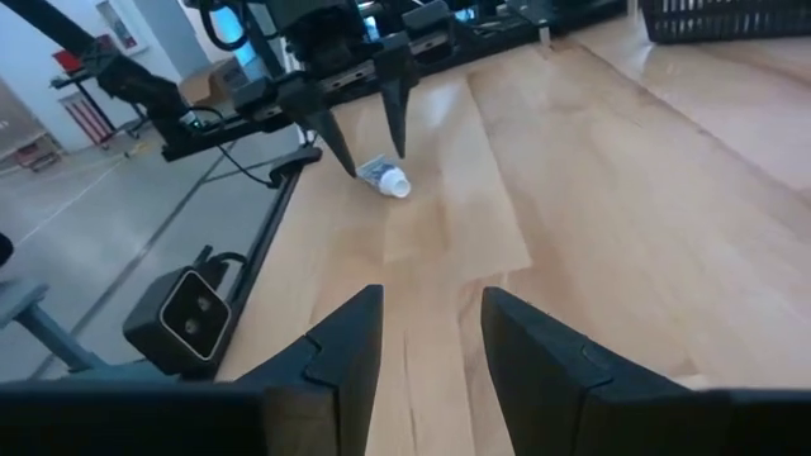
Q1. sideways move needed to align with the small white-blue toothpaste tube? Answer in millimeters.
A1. 27 millimeters to the left.

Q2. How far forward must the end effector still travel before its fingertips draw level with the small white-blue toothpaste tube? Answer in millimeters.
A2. Roughly 232 millimeters.

